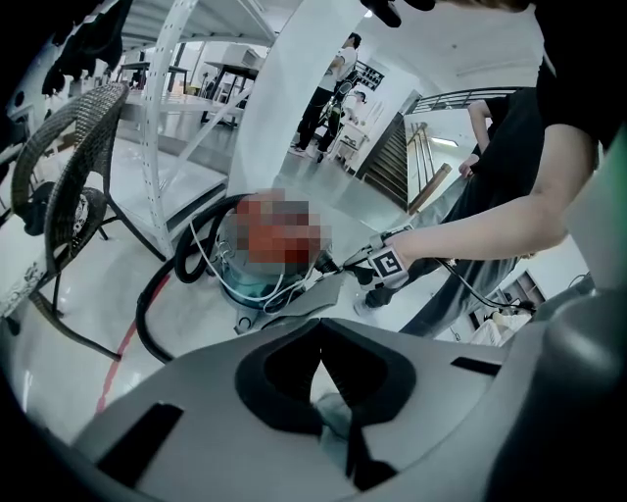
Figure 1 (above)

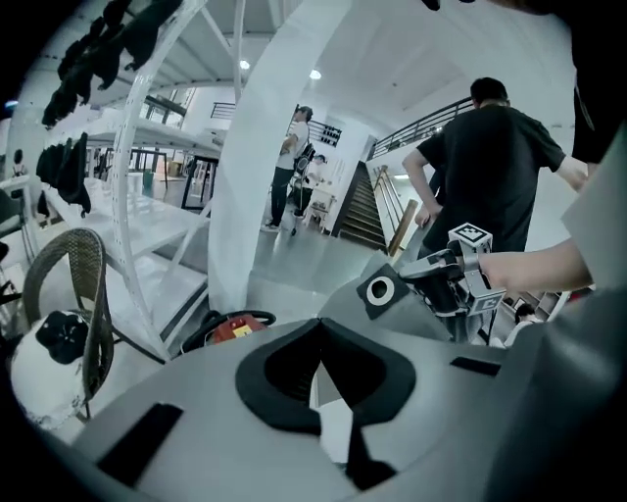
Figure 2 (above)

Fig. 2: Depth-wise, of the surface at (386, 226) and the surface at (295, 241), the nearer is the surface at (295, 241).
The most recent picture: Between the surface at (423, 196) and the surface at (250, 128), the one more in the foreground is the surface at (250, 128).
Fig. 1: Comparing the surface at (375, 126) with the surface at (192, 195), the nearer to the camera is the surface at (192, 195).
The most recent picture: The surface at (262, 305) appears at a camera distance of 1.069 m.
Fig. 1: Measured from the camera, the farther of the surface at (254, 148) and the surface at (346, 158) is the surface at (346, 158).
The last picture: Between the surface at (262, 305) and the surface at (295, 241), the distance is 1.038 m.
